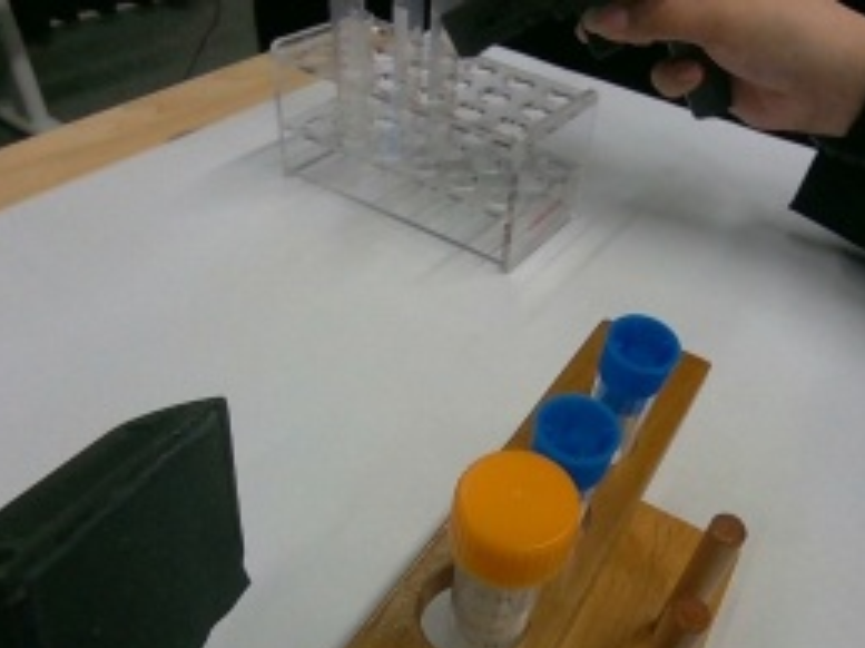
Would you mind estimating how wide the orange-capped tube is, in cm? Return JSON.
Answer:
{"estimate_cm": 1.8}
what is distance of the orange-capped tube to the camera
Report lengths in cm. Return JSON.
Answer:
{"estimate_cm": 11.6}
